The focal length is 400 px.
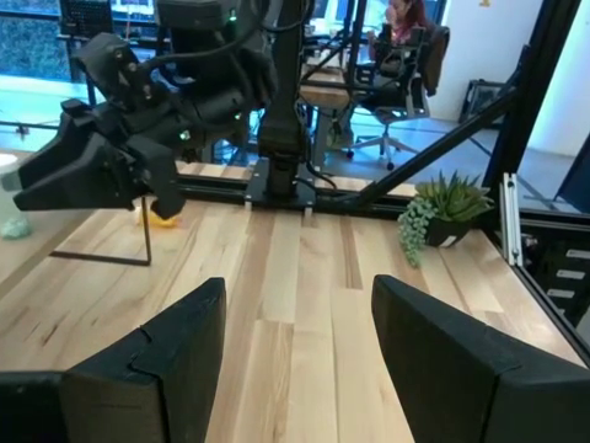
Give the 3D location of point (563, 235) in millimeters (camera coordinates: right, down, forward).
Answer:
(466, 25, 730)

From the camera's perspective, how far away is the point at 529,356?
0.215 feet

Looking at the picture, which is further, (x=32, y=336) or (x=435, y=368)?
(x=32, y=336)

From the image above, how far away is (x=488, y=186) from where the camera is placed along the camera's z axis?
2.290 feet

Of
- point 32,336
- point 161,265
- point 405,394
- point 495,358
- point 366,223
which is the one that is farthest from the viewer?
point 366,223

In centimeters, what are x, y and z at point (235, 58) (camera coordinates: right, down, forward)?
(-5.2, -13.9, 33.8)

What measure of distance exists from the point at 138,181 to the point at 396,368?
9.79 inches

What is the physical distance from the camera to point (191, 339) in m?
0.070

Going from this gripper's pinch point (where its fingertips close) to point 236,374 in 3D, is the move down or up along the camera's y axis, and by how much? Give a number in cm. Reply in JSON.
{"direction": "down", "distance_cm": 13.2}

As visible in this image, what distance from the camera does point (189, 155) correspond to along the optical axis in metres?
0.356

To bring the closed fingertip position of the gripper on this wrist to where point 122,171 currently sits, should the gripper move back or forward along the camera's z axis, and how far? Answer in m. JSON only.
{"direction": "forward", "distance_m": 0.170}

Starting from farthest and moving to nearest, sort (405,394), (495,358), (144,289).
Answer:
(144,289)
(405,394)
(495,358)

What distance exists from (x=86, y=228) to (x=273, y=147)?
0.327 meters

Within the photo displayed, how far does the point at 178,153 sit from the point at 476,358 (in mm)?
314

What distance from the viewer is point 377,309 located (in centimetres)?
10.3

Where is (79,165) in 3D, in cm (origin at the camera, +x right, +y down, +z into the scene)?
(-15.7, -4.1, 27.7)

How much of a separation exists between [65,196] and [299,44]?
0.424 m

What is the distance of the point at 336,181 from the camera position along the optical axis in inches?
33.40

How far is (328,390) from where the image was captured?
1.273 feet

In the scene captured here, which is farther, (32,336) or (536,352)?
(32,336)

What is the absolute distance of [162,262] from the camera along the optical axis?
54.1 centimetres

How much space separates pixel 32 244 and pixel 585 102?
13.797 feet

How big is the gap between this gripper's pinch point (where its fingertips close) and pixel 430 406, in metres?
0.043

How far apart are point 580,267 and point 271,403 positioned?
661 millimetres

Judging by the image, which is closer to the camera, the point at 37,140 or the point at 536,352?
the point at 536,352

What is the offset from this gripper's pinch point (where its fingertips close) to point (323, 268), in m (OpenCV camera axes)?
(0.039, 0.047, 0.464)

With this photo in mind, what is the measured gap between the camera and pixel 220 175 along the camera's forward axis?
2.710 ft
